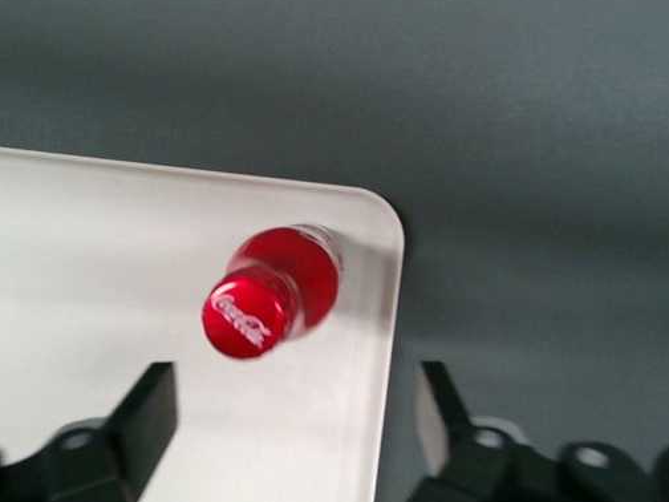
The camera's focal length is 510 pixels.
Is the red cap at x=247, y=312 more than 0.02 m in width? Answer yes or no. yes
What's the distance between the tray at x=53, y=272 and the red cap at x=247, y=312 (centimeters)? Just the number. 23.1
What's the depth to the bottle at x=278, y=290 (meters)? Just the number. 0.185
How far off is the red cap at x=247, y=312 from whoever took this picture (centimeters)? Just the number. 17.9
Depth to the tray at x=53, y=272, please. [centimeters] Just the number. 34.7
